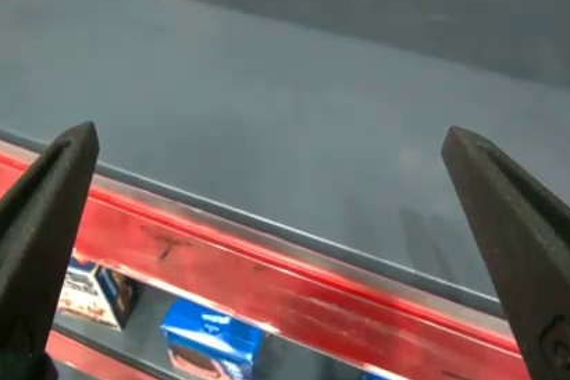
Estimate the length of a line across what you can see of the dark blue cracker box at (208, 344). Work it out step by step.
Actual size: about 9.6 cm
Opposite edges: (162, 326), (253, 362)
Size in the image = sqrt((253 - 162)^2 + (362 - 326)^2) = 98 px
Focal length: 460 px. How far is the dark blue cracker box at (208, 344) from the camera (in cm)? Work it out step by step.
Depth = focal length * actual size / size in the image = 460 * 9.6 / 98 = 45.1 cm
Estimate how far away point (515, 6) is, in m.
0.272
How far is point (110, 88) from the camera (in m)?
0.233
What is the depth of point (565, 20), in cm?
26.5
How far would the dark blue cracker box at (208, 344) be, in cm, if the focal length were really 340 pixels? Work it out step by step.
Depth = focal length * actual size / size in the image = 340 * 9.6 / 98 = 33.3 cm
